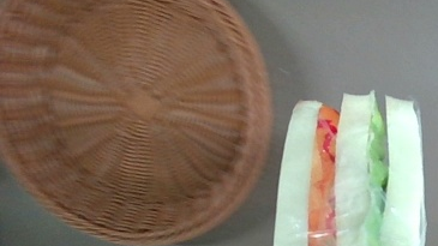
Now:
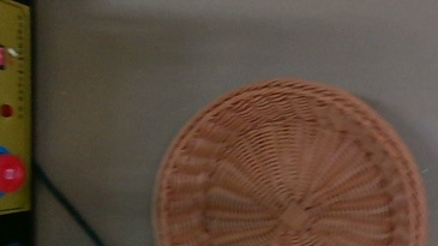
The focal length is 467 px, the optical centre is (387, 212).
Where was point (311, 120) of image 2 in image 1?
[161, 1]
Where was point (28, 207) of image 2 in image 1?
out of view
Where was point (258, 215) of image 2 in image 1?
[106, 100]
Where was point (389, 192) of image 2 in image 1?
[243, 89]
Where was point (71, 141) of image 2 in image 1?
out of view
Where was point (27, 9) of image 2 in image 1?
out of view
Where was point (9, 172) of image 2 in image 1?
out of view
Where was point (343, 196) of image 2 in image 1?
[196, 88]
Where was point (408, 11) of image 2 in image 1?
out of view
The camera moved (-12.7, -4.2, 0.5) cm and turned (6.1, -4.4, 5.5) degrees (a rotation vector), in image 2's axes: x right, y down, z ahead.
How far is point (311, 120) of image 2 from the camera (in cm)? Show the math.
Match in image 1: (161, 1)
Lens distortion: small
Corrected for the turn = (161, 1) rotated by (-6.1, 4.4, -5.5) degrees = (196, 83)
Disparity in x = 196 - 311 = -115 px
Pixels from centre = 196 - 387 = -191 px
Depth = (focal length * move right - pixels from centre * move ahead) / disparity = (467 * (-12.7) - (-191) * 0.5) / (-115) = (-5930.9 - (-95.5)) / (-115) = -5835.4 / (-115) = 50.7 cm
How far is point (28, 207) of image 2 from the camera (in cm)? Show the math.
Match in image 1: out of view, so can't triangulate
Estimated depth ≈ 54.8 cm
